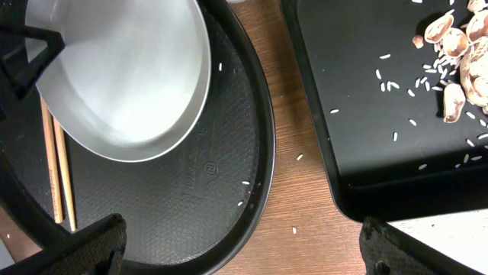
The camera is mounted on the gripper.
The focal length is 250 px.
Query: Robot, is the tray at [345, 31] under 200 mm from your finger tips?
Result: Yes
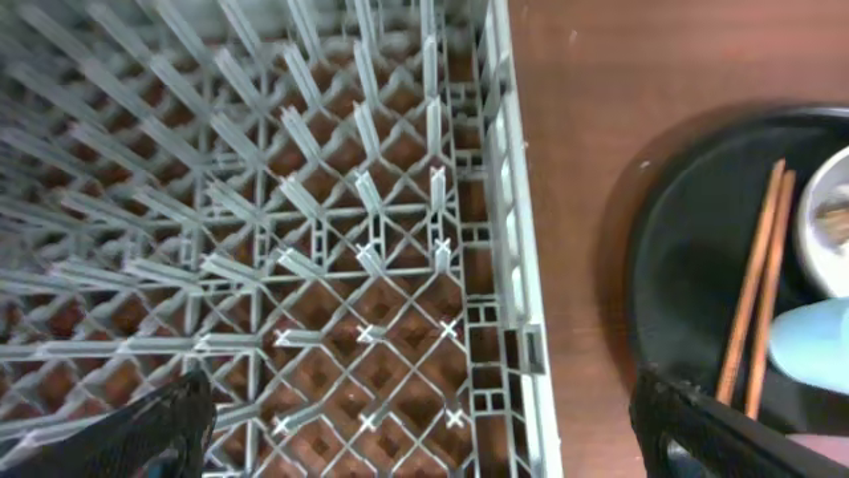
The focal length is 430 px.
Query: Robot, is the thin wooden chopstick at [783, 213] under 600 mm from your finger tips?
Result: Yes
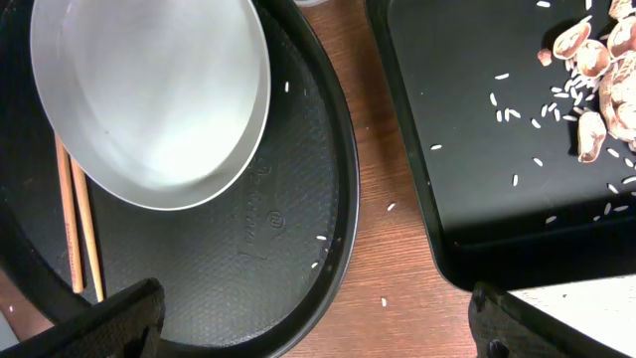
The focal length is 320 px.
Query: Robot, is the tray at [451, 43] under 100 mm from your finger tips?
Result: No
